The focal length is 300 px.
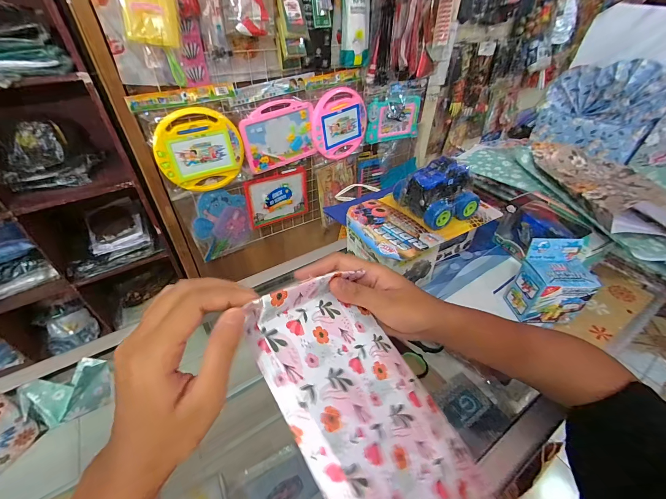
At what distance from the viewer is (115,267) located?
1.129 meters

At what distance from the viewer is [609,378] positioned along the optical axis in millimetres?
281

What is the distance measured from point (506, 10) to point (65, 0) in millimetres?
1805

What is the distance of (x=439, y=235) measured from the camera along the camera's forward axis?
400 millimetres

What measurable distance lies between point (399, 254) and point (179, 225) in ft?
3.429

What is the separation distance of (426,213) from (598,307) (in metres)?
0.297

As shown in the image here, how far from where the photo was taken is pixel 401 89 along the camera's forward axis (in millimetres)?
1284

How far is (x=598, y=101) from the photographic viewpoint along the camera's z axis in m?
0.618

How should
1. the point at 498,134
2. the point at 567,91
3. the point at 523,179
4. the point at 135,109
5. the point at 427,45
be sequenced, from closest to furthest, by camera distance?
the point at 523,179 → the point at 567,91 → the point at 135,109 → the point at 427,45 → the point at 498,134

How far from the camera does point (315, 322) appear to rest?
0.218 metres

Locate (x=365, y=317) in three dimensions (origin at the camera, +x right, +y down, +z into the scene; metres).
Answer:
(0.027, 0.058, 0.251)

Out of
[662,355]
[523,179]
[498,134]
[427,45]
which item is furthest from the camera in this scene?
[498,134]

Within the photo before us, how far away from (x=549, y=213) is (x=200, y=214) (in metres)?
1.119

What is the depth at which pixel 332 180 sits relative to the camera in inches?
54.70

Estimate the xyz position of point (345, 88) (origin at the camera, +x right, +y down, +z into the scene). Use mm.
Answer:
(49, -639, 1176)

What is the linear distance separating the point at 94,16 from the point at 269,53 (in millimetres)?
458

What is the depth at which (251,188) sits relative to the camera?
121.3 cm

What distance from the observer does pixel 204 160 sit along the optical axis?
103.6 cm

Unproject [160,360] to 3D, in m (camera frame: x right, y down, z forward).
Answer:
(-0.092, 0.059, 0.158)

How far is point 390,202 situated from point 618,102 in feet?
1.748

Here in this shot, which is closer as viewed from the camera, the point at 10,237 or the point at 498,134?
the point at 10,237

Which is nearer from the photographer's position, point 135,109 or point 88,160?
point 135,109
